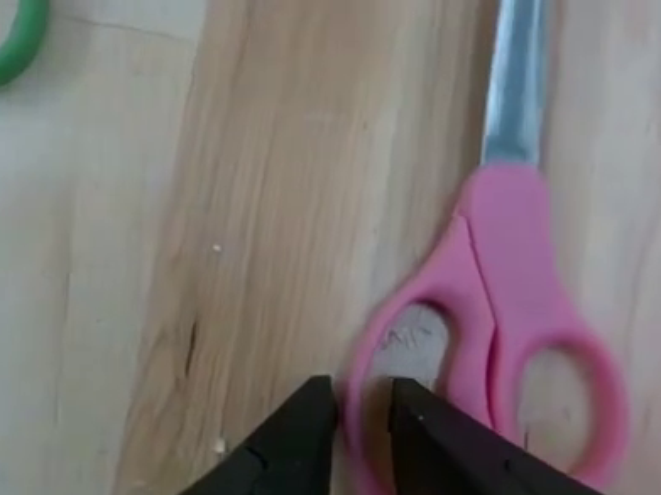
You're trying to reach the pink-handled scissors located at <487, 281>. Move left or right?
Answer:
right
